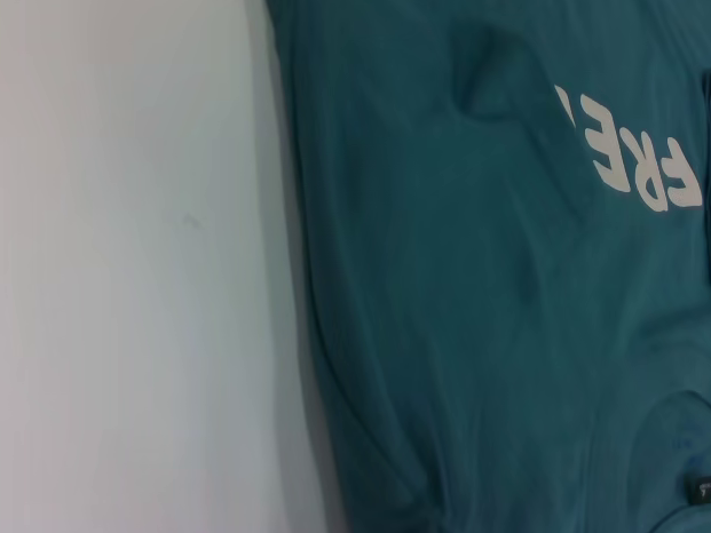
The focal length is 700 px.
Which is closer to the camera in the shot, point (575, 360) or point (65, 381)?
point (65, 381)

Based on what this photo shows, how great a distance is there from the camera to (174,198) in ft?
0.676

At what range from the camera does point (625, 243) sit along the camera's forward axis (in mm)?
360

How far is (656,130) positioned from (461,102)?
0.186m

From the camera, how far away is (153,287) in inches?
7.61

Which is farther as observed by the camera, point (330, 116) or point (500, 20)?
point (500, 20)

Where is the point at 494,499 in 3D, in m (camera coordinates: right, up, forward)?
(0.048, -0.081, 0.245)

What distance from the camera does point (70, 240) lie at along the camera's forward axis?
0.183m

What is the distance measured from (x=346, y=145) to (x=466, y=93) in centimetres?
8.4

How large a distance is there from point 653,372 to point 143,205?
10.12 inches

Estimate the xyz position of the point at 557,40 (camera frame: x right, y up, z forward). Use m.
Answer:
(0.108, 0.122, 0.381)

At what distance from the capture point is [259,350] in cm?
20.8

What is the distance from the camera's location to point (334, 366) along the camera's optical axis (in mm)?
219

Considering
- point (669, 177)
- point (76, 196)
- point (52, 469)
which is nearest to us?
point (52, 469)

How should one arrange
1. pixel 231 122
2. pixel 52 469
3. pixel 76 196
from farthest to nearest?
pixel 231 122
pixel 76 196
pixel 52 469

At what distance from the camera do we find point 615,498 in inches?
11.49

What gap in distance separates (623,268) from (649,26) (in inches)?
8.11

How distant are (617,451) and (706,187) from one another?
22.5cm

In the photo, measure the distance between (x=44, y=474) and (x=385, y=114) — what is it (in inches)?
6.68

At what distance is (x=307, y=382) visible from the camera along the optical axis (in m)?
0.216

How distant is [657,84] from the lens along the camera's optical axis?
448 mm

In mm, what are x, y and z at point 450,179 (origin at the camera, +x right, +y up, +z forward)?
(38, 35, 279)

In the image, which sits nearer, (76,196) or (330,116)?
(76,196)
